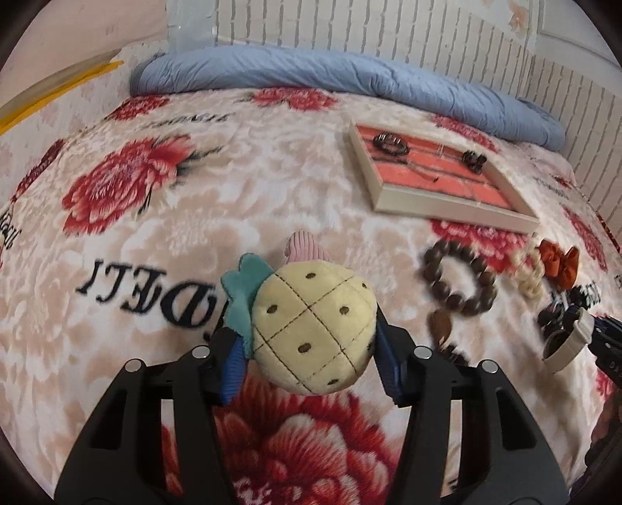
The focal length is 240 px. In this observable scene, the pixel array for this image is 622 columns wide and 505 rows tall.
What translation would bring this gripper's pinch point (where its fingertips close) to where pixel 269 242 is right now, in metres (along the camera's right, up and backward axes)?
(-0.039, 0.039, -0.094)

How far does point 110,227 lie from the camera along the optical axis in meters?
0.216

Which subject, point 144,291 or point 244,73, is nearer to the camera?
point 144,291

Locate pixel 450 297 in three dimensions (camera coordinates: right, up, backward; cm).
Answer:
(13.0, -4.7, -19.4)

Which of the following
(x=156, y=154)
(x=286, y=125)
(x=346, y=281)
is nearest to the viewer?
(x=346, y=281)

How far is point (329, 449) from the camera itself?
0.112 metres

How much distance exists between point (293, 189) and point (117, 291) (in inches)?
8.85

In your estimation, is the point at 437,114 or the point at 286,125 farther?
the point at 437,114

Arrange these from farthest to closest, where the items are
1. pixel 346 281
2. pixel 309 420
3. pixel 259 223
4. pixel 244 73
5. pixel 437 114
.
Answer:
pixel 437 114
pixel 244 73
pixel 259 223
pixel 309 420
pixel 346 281

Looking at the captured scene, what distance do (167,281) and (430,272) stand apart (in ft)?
0.798

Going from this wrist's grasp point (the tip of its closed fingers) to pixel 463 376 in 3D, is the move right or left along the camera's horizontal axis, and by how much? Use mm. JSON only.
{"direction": "right", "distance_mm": 53}

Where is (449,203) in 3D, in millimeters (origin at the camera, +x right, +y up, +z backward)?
(168, 54, -255)

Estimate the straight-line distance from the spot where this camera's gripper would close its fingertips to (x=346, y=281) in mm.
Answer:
41

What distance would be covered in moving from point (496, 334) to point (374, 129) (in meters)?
0.397

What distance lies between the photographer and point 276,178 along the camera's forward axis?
0.970 ft

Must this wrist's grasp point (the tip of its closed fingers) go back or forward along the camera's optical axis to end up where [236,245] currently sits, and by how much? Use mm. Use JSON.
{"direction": "forward", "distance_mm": 88}

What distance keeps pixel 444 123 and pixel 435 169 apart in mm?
455

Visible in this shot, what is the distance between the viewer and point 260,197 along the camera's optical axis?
268 mm

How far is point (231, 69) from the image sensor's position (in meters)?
0.615

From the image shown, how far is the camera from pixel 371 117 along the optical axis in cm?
52.7

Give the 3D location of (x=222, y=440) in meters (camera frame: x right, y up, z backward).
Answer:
(-0.055, -0.122, -0.107)

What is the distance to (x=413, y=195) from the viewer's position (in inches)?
9.83

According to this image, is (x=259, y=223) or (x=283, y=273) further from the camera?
(x=259, y=223)

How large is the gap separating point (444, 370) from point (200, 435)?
74 mm

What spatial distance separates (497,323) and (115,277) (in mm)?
388

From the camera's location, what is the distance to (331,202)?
273mm

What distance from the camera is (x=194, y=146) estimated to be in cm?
34.6
